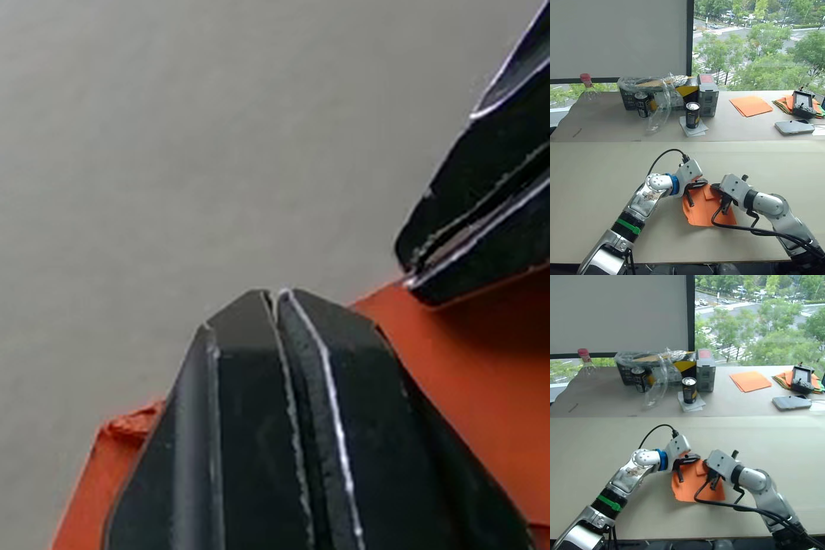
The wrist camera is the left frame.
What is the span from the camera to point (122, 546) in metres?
0.065

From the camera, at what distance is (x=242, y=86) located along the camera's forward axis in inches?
5.02

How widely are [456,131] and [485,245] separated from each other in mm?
26

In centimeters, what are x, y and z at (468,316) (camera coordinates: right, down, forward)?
(2.2, 0.5, 10.7)

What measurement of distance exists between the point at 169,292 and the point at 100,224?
0.045 ft

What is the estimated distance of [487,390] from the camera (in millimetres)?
102

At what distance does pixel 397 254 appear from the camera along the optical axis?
10.8cm

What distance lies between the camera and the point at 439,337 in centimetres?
10.6

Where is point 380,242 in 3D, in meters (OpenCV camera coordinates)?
(0.012, -0.004, 0.112)

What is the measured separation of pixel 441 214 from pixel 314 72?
3.5cm

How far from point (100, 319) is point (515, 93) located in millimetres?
52

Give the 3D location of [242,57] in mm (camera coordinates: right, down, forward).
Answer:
(-5, -30, 130)

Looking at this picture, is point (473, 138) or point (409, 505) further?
point (473, 138)

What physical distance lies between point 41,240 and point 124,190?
12 millimetres

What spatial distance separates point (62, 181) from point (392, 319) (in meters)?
0.045

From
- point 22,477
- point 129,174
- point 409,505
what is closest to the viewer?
point 409,505

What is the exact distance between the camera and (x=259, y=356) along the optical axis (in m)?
0.080

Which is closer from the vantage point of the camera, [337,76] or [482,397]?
[482,397]

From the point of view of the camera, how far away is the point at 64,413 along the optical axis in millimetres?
101

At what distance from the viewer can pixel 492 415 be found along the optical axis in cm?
10.0

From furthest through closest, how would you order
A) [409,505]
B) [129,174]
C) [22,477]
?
1. [129,174]
2. [22,477]
3. [409,505]

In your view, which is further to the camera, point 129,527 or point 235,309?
point 235,309

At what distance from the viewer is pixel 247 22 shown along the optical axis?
0.441 ft
